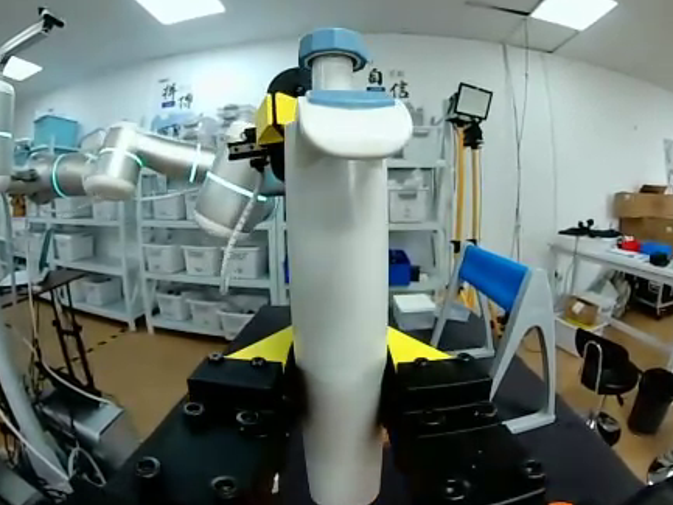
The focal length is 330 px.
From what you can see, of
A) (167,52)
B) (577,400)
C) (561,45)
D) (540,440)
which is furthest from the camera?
(167,52)

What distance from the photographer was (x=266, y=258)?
2449 mm

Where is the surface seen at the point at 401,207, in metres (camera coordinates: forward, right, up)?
(2.089, 0.424, 0.289)

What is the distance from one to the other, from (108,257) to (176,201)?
1380 millimetres

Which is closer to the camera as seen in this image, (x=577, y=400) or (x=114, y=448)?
(x=114, y=448)

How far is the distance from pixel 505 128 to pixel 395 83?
107.9 centimetres

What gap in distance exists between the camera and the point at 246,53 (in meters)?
2.536

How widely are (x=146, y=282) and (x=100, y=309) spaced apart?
0.648m

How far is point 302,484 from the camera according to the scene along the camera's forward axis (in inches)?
13.96

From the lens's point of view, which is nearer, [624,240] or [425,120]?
[624,240]

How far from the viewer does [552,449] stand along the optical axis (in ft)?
1.114

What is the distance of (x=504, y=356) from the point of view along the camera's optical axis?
0.384 metres

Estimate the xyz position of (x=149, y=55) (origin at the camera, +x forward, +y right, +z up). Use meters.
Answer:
(2.494, -1.937, 1.934)

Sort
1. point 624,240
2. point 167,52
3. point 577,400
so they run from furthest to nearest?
point 167,52 > point 624,240 > point 577,400

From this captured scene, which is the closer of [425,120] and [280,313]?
[280,313]

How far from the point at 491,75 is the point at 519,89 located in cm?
31.1

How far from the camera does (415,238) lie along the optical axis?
266.7 centimetres

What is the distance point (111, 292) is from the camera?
2636 millimetres

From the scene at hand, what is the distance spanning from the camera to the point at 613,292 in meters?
2.172

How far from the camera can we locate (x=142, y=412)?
4.626ft

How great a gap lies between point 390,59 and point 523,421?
283.9cm

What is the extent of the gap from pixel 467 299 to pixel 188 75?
311.2cm

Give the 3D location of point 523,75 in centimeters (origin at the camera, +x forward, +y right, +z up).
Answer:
(240.2, 178.1, 162.2)
